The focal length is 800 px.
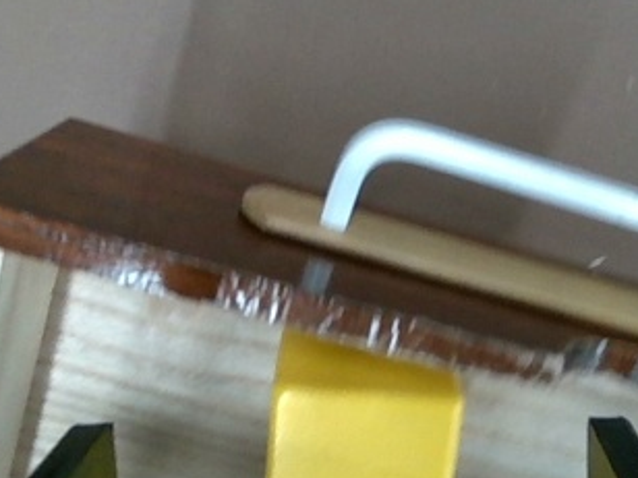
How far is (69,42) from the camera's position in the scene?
1.120ft

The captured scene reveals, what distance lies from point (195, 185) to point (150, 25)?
0.142 meters

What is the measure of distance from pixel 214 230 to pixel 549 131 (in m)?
0.204

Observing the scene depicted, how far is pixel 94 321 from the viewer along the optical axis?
10.21 inches

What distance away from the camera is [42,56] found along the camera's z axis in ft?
1.130

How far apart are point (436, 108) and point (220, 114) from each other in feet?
0.308

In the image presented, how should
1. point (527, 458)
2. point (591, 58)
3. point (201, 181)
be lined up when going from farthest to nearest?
point (591, 58) > point (527, 458) > point (201, 181)

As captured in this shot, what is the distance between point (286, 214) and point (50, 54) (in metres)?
0.185

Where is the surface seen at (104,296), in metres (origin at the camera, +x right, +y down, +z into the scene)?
(-0.065, 0.017, 0.256)

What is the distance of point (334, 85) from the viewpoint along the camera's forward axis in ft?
1.127

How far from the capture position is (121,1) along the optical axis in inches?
13.15

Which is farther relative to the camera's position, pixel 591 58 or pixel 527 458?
pixel 591 58

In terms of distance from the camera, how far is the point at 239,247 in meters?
0.193

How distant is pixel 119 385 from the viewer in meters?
0.268

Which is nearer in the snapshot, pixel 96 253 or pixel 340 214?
pixel 96 253

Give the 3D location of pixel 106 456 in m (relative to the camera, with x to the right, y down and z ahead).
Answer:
(-0.038, 0.039, 0.157)

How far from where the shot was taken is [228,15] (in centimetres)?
33.4

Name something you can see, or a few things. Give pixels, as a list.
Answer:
- white handle (607,216)
